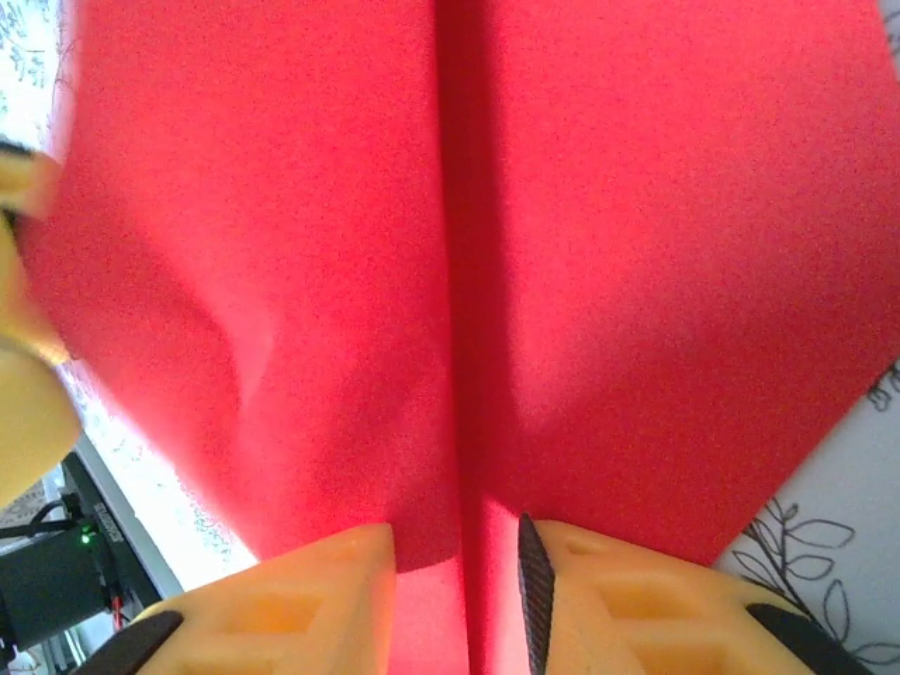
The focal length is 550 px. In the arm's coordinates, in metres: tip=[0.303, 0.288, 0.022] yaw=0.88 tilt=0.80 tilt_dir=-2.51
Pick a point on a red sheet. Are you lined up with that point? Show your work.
Red sheet: pixel (651, 186)
Where the gripper would land if it went straight down: (480, 533)
Gap right in the picture ≈ 0.027 m
Gap up in the picture ≈ 0.059 m
Picture right, in the arm's axes = (cos(yaw), sin(yaw)) = (cos(0.88), sin(0.88)) = (0.637, 0.771)
Picture up, in the arm's axes = (-sin(yaw), cos(yaw)) = (-0.771, 0.637)
Move = gap right * picture right + gap up * picture up = 0.027 * (0.637, 0.771) + 0.059 * (-0.771, 0.637) = (-0.028, 0.058) m
New position = tip + move = (0.303, 0.288) + (-0.028, 0.058) = (0.275, 0.346) m
Distance to move = sqrt((-0.028)^2 + 0.058^2) = 0.064 m
Lined up (within 0.02 m)? 0.064 >= 0.02, so no
